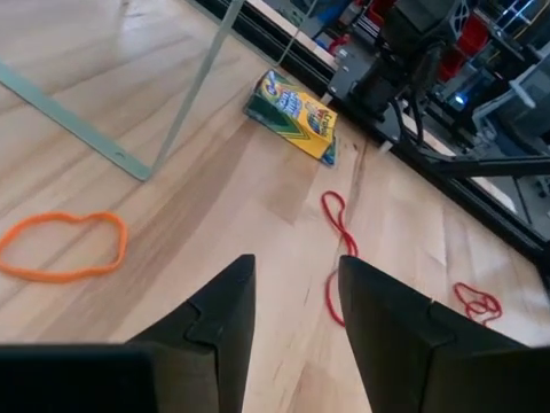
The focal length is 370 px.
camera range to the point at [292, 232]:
12.5 inches
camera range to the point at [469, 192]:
21.8 inches
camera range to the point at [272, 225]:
12.1 inches
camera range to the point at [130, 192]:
9.9 inches
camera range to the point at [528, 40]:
129.2 inches
